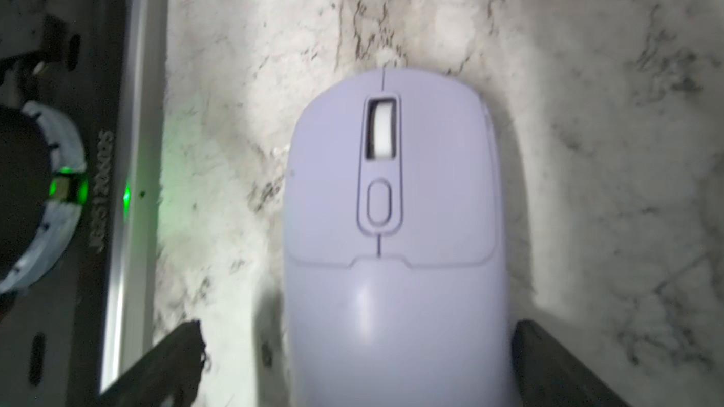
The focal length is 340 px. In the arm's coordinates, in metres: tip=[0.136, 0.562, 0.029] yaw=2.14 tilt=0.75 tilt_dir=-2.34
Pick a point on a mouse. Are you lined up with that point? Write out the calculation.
Mouse: at (389, 251)
Spot straight below the gripper: (365, 352)
Error right in the image ≈ 0.010 m
Error up in the image ≈ 0.025 m
Image right, in the arm's axes = (cos(yaw), sin(yaw)) = (cos(2.14), sin(2.14)) = (-0.539, 0.842)
Image up, in the arm's axes = (-sin(yaw), cos(yaw)) = (-0.842, -0.539)
Move = error right × image right + error up × image up = 0.010 × (-0.539, 0.842) + 0.025 × (-0.842, -0.539) = (-0.026, -0.005) m
Goal = tip + move = (0.136, 0.562) + (-0.026, -0.005) = (0.110, 0.557) m
Distance to move = √((-0.026)² + (-0.005)²) = 0.026 m
Lined up (within 0.02 m)? 0.026 ≥ 0.02, so no
